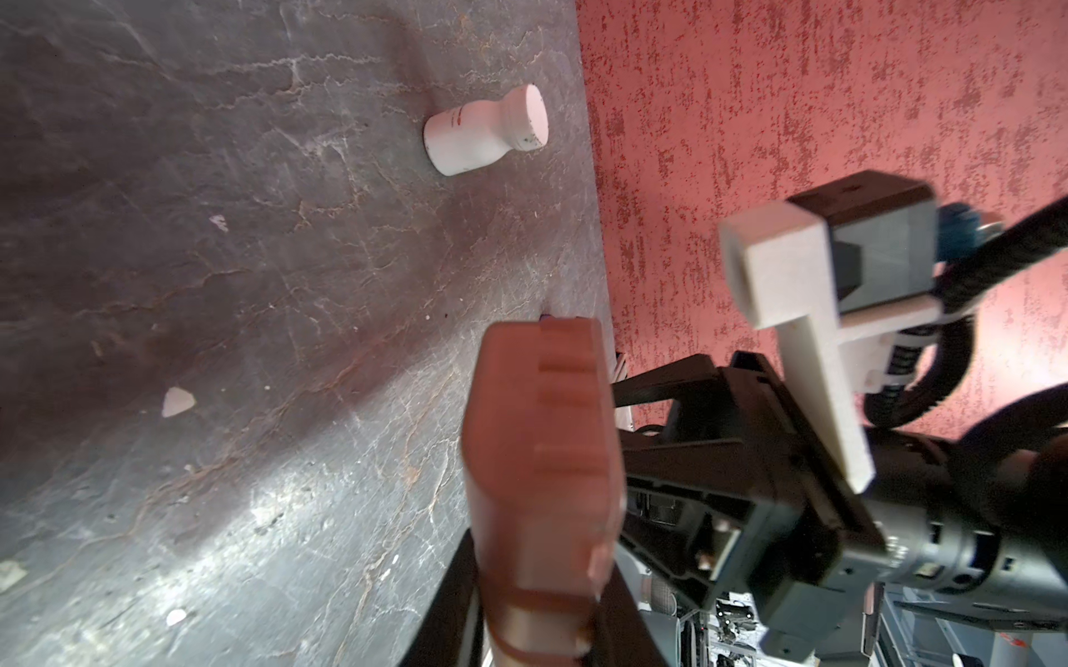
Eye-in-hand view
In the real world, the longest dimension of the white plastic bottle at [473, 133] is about 7.7 cm.
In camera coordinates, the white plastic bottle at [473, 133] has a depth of 22.4 cm.
